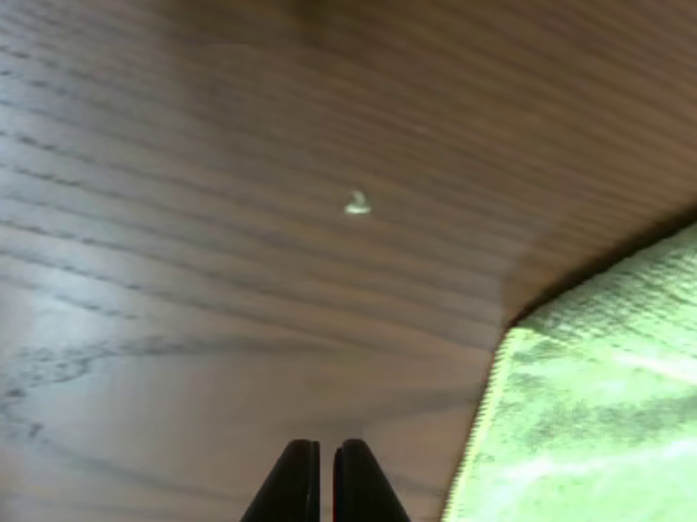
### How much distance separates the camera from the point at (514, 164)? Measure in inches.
Approximately 6.7 in.

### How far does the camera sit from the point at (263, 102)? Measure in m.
The depth is 0.139 m.

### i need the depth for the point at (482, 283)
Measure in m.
Estimated at 0.193 m.

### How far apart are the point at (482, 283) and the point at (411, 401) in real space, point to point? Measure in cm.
Roughly 5.2 cm in a straight line.

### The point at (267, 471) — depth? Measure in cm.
It's 21.2 cm away.

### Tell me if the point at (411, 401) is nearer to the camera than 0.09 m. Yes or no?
No.

